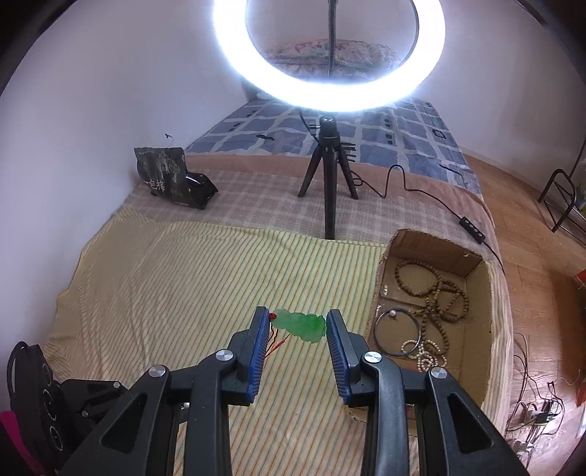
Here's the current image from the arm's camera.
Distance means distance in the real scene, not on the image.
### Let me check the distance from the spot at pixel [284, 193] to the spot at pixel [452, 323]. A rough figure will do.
40 cm

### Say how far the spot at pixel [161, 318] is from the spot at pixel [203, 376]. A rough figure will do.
32 cm

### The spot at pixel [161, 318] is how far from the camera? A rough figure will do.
31 cm

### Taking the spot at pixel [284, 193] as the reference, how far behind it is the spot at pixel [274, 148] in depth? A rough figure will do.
14 cm

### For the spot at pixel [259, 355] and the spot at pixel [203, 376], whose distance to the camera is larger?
The spot at pixel [259, 355]

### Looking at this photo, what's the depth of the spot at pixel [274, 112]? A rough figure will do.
82 cm

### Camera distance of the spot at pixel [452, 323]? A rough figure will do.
27 cm

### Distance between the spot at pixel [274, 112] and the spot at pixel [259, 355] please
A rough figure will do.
98 cm

